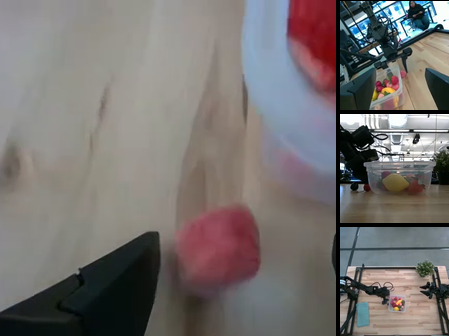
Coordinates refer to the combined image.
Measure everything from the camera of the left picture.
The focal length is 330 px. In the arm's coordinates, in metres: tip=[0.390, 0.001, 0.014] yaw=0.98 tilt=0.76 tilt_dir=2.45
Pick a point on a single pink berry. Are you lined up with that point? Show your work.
Single pink berry: pixel (217, 250)
Spot straight below the gripper: (248, 246)
Offset right in the picture ≈ -0.012 m
Offset up in the picture ≈ -0.004 m
Picture right, in the arm's axes = (cos(yaw), sin(yaw)) = (cos(0.98), sin(0.98)) = (0.557, 0.830)
Picture up, in the arm's axes = (-sin(yaw), cos(yaw)) = (-0.830, 0.557)
Move = offset right × picture right + offset up × picture up = -0.012 × (0.557, 0.830) + (-0.004) × (-0.830, 0.557) = (-0.003, -0.012) m
Target = tip + move = (0.390, 0.001) + (-0.003, -0.012) = (0.387, -0.011) m
Distance to move = √((-0.003)² + (-0.012)²) = 0.012 m
Lined up (within 0.02 m)? 0.012 < 0.02, so yes
